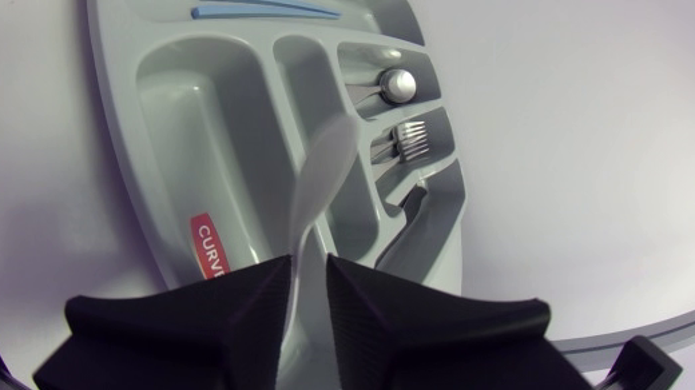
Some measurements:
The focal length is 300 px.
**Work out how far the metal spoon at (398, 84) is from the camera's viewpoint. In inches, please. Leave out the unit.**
12.8

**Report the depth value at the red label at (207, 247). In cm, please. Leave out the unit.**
12.9

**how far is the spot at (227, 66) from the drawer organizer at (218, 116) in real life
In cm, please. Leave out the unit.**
2.7

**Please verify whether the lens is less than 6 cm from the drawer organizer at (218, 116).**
No.

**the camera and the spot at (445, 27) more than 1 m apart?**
No.

